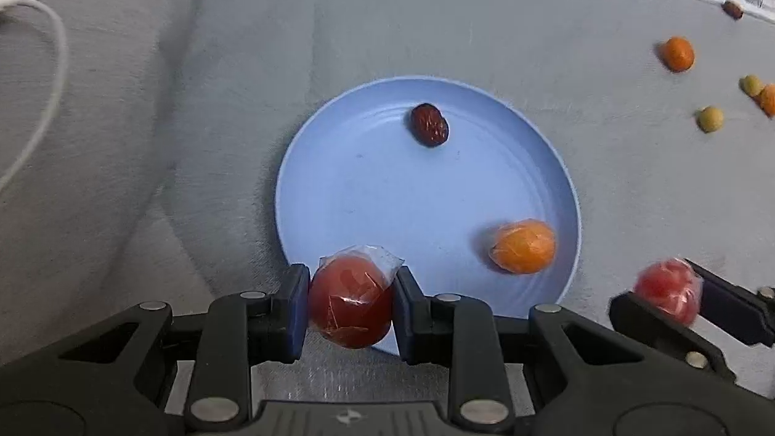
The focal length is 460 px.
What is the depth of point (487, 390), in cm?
6.5
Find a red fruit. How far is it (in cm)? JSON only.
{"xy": [350, 299], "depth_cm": 13.1}
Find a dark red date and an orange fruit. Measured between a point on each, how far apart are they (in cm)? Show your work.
Dark red date: pixel (429, 124), depth ≈ 31.4 cm
Orange fruit: pixel (525, 246), depth ≈ 25.9 cm
Gap across the image ≈ 9.3 cm
Depth gap = 31.4 - 25.9 = 5.5 cm
Total distance = √(gap across the image² + depth gap²) = √(9.3² + 5.5²) = 10.8 cm
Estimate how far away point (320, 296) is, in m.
0.134
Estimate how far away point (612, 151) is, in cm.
33.5
